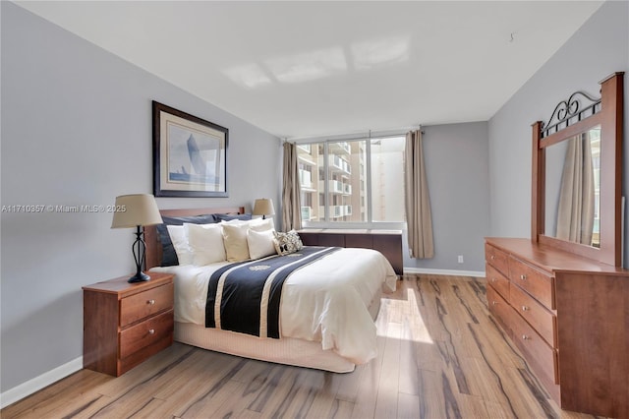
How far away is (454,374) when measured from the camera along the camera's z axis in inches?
76.5

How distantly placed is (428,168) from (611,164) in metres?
3.00

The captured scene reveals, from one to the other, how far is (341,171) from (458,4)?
3645 millimetres

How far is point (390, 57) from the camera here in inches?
96.3

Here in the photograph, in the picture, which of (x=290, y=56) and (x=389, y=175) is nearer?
(x=290, y=56)

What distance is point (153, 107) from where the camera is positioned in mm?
2713

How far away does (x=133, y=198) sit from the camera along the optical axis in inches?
84.0

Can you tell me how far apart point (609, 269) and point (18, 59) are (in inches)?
149

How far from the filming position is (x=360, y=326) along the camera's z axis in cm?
184

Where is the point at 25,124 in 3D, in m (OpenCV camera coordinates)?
(-1.89, -0.56, 1.82)

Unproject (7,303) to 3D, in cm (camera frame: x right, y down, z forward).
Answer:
(-191, 58, 173)

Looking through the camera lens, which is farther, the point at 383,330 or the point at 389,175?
the point at 389,175

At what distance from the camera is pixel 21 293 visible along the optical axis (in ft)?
5.89

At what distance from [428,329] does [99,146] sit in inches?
130

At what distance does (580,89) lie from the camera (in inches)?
82.3

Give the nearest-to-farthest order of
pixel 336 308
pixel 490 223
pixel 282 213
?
pixel 336 308 < pixel 490 223 < pixel 282 213

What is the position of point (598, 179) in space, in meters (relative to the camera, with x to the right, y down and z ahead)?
(1.86, -0.20, 1.83)

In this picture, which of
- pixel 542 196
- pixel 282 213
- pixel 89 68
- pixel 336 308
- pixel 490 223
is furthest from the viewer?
pixel 282 213

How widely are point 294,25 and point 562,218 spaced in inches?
102

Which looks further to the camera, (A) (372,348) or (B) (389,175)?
(B) (389,175)

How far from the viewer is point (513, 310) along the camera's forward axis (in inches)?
89.3

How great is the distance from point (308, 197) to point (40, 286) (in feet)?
13.5

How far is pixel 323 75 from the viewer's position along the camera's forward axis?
9.07 feet
